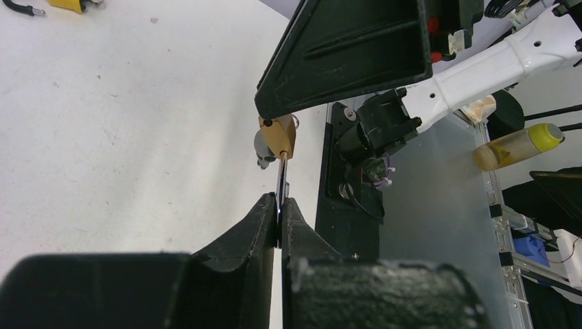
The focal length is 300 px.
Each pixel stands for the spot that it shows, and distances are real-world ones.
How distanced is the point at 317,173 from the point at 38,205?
356 millimetres

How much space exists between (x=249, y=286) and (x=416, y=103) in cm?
39.8

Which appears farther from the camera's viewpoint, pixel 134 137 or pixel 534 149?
pixel 534 149

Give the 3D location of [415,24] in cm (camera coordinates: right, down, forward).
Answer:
(5.1, -5.8, 11.9)

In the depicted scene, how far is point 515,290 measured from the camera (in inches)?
25.78

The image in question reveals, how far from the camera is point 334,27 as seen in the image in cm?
12.7

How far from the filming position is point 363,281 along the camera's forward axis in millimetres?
32

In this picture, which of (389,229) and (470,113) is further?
(470,113)

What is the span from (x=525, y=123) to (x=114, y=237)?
2.113 m

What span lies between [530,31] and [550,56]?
0.123 feet

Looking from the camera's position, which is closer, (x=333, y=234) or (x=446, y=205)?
(x=333, y=234)

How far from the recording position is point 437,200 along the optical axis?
63.6 cm

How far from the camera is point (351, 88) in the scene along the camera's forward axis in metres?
0.137

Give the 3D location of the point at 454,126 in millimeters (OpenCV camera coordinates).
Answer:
(449, -114, 802)

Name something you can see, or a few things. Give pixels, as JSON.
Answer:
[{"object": "silver key", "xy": [281, 181]}]

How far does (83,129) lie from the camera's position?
0.334 m

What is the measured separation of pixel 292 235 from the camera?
93 mm

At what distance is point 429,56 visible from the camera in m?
0.122
